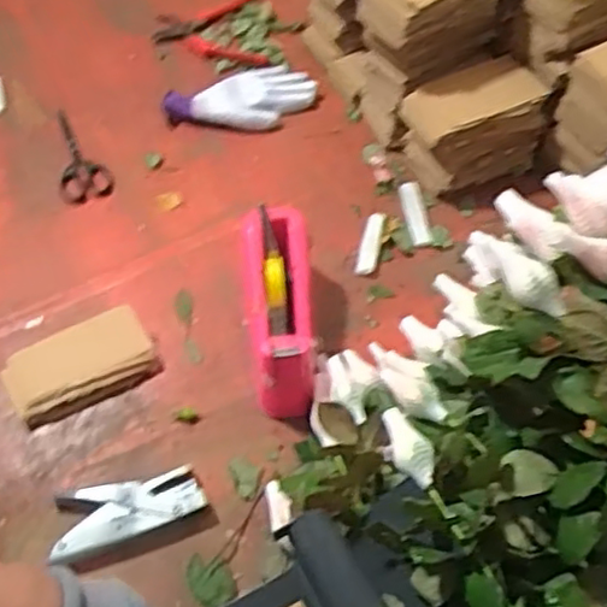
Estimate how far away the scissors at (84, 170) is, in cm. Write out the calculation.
Edge pixels: (57, 114), (114, 188)
Real size across the line of sight ~ 12.0 cm
Size in the image = sqrt((114 - 57)**2 + (188 - 114)**2) = 93 px
Focal length ~ 780 px
Distance from the camera = focal length * real size / size in the image = 780 * 12.0 / 93 = 100.6 cm
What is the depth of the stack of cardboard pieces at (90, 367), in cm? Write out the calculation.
Edge pixels: (9, 398), (150, 335)
Real size across the line of sight ~ 16.4 cm
Size in the image = sqrt((150 - 9)**2 + (398 - 335)**2) = 154 px
Distance from the camera = focal length * real size / size in the image = 780 * 16.4 / 154 = 83.1 cm
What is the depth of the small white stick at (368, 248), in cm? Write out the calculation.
Edge pixels: (377, 212), (363, 275)
Real size across the line of sight ~ 7.8 cm
Size in the image = sqrt((377 - 363)**2 + (275 - 212)**2) = 65 px
Distance from the camera = focal length * real size / size in the image = 780 * 7.8 / 65 = 93.6 cm
